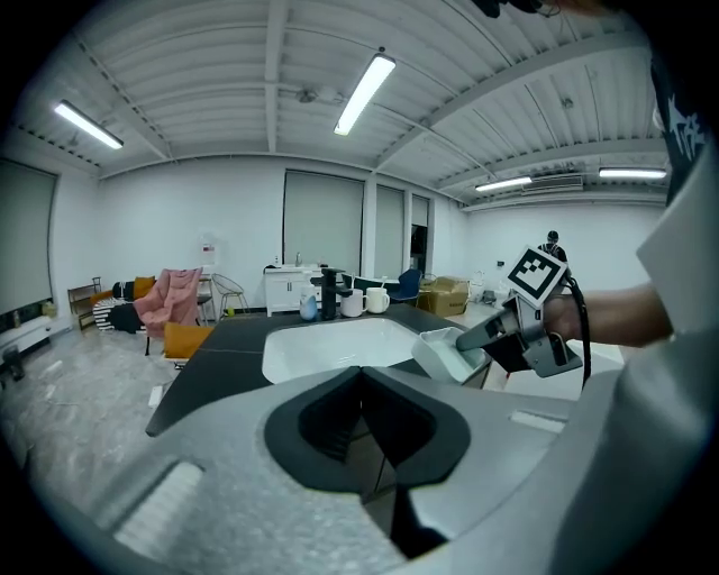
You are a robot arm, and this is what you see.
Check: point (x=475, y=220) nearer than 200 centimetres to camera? No
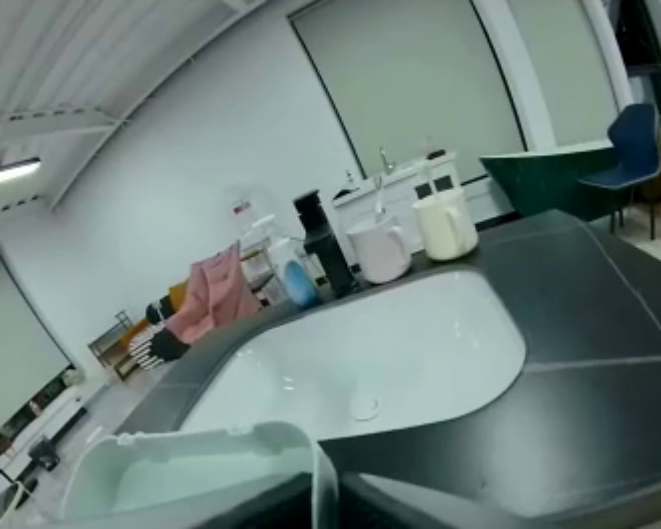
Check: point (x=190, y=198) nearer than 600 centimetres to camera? Yes
